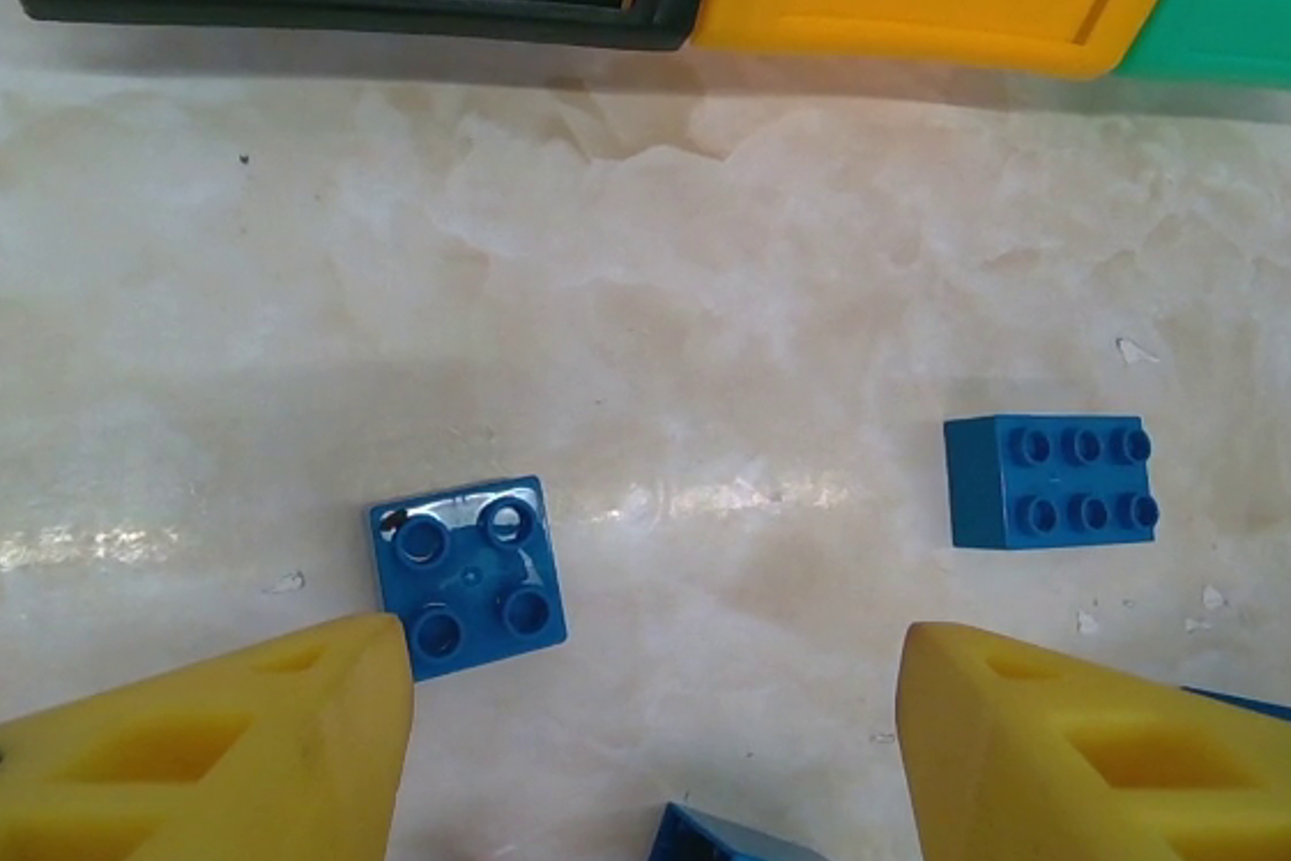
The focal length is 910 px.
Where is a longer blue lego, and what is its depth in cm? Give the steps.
Position in the image: (1050, 479)
Opposite edges: (949, 486), (1149, 474)
Size in the image = sqrt((1149 - 949)**2 + (486 - 474)**2) = 200 px
Physical size ~ 5.2 cm
Distance = focal length * physical size / size in the image = 910 * 5.2 / 200 = 23.7 cm
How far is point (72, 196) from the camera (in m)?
0.17
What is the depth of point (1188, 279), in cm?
27.4
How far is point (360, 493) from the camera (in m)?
0.18
